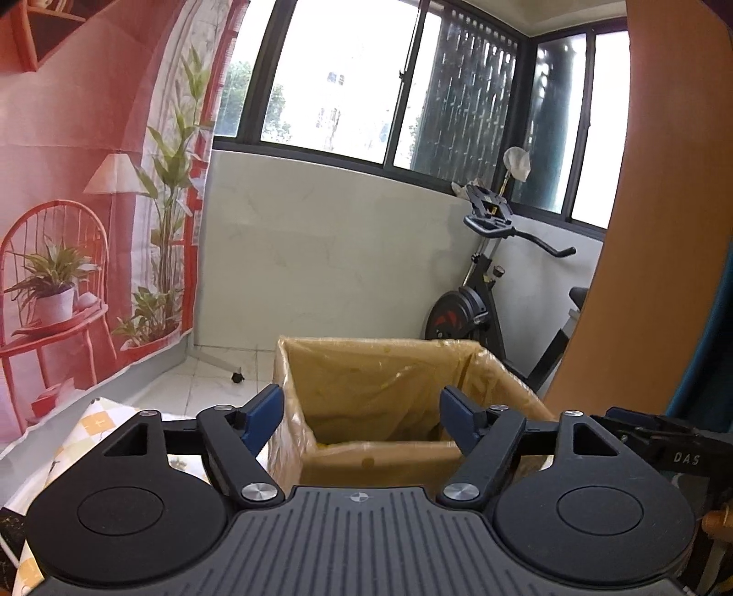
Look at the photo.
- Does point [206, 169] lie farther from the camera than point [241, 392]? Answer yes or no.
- no
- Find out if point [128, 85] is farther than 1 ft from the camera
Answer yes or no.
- yes
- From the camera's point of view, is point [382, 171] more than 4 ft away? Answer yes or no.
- yes
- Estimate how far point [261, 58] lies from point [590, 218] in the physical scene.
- 5.8 ft
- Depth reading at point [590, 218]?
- 4.3 ft
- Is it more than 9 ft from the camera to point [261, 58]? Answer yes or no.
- no
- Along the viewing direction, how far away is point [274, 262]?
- 5.2 ft
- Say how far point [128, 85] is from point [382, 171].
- 4.2 ft
